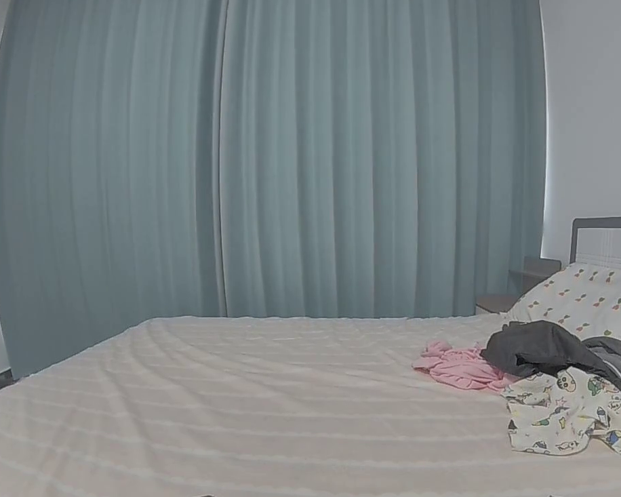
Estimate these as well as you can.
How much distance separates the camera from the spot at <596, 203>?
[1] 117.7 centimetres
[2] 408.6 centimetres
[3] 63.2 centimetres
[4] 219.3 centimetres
1

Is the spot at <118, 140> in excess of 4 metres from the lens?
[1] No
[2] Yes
1

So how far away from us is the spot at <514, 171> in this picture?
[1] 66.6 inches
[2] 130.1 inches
1

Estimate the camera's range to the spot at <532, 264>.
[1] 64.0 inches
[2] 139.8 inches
1

